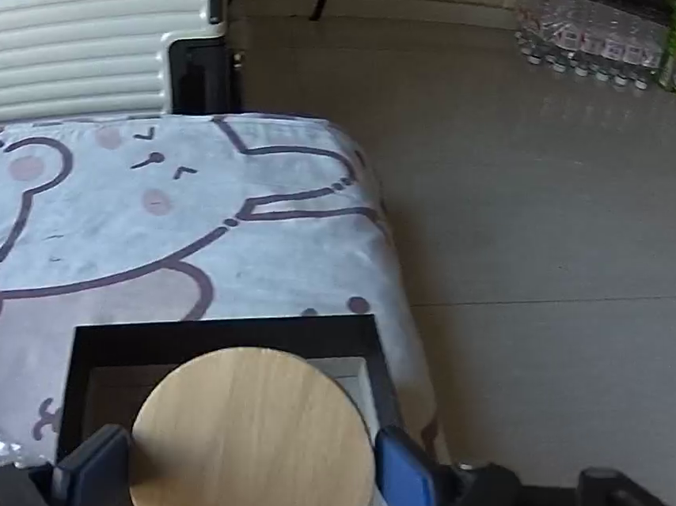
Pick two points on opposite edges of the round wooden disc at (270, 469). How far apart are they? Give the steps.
Physical size ≈ 5.1 cm
Endpoints: (131, 469), (373, 469)
Size in pixels = 373 - 131 = 242 px
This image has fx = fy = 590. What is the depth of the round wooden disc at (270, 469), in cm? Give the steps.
Depth = focal length × physical size / size in pixels = 590 × 5.1 / 242 = 12.4 cm
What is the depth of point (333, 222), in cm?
51.9
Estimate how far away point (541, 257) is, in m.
0.687
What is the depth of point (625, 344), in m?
0.589
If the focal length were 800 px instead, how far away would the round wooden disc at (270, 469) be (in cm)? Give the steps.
Depth = focal length × physical size / size in pixels = 800 × 5.1 / 242 = 16.9 cm
